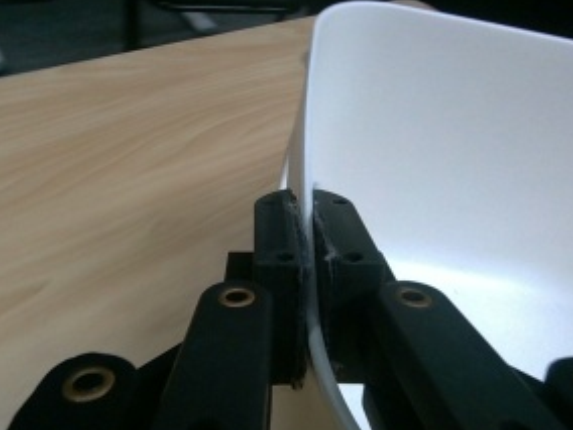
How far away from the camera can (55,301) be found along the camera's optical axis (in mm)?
219

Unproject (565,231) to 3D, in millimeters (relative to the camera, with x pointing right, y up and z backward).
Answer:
(155, -9, -253)

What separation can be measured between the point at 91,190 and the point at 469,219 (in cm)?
22.7

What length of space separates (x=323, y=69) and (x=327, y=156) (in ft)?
0.145

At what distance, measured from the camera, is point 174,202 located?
28.0 centimetres

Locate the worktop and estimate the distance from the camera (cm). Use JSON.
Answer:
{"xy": [33, 174], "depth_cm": 27.1}

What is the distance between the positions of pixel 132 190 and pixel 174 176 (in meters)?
0.031

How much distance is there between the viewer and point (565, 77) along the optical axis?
0.693 ft

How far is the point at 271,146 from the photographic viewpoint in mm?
338

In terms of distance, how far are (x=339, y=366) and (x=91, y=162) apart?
0.845 feet

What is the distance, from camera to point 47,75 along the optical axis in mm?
338

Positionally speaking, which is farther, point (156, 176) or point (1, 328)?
point (156, 176)

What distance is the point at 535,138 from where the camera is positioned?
22.7 cm

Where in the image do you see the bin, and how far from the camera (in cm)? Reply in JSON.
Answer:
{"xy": [515, 192], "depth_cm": 24.2}

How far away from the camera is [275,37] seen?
1.500 ft

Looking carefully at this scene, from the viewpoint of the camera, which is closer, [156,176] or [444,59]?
[444,59]

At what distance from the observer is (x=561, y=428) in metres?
0.051

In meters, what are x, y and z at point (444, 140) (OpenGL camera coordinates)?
(0.080, 0.038, -0.227)

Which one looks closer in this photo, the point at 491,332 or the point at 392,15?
the point at 392,15
